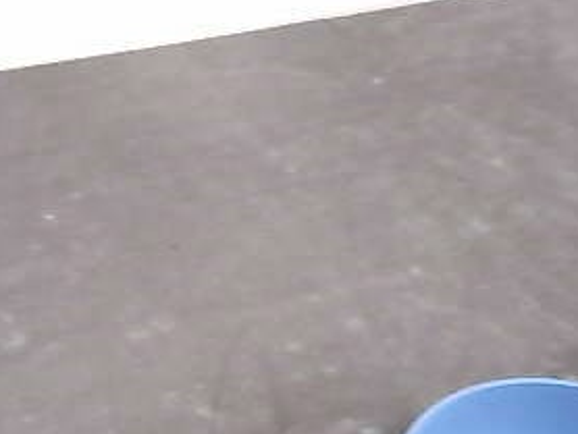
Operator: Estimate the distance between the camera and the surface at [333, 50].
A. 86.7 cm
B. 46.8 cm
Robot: A
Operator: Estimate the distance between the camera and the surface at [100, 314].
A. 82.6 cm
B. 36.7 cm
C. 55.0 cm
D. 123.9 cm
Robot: C
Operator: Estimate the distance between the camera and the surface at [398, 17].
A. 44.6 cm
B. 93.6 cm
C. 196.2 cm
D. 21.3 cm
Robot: B
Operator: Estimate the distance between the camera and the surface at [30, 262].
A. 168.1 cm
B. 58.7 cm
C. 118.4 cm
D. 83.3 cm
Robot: B
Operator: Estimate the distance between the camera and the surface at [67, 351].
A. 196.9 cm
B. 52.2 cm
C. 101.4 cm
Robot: B
